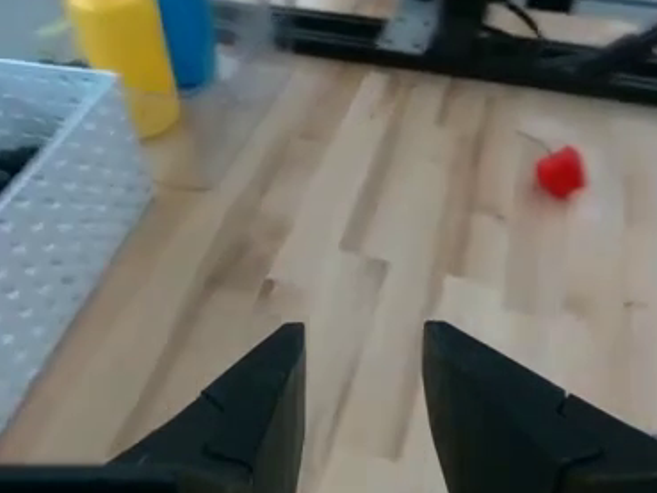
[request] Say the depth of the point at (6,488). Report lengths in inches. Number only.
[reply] 1.3
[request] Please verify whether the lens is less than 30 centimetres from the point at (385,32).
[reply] No
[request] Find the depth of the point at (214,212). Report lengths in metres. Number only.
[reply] 0.498
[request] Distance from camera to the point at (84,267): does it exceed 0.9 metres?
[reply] No
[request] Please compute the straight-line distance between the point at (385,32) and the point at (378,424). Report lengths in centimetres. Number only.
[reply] 45.7
